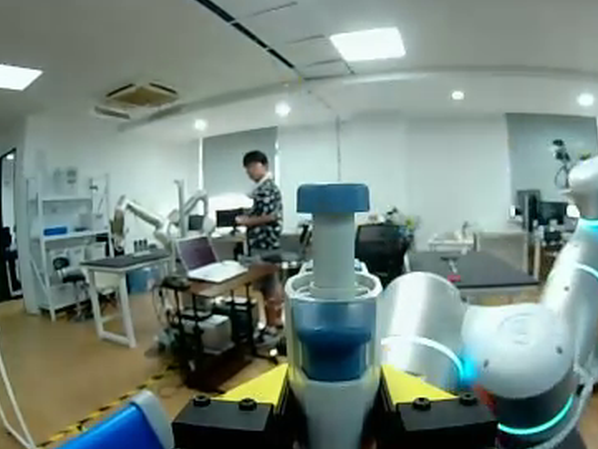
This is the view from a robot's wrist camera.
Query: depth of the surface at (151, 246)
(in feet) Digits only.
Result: 12.5
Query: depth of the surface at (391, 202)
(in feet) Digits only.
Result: 16.9
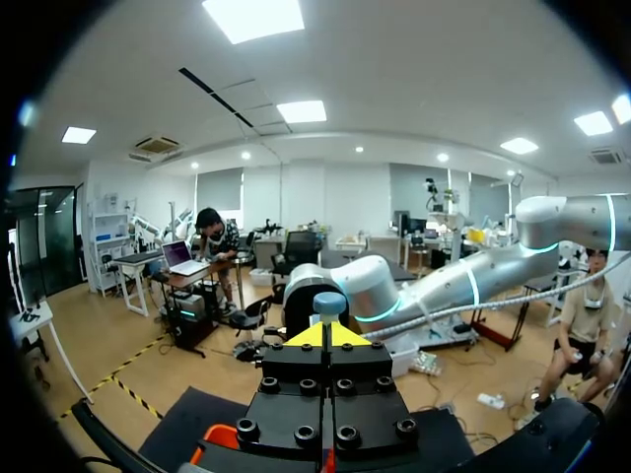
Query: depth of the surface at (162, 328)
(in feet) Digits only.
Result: 5.6
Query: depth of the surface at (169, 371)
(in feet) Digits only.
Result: 3.7
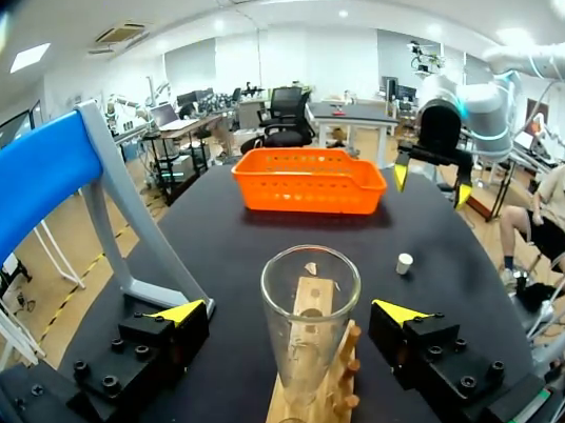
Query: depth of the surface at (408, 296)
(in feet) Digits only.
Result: 0.8
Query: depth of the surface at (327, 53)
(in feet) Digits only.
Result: 13.0
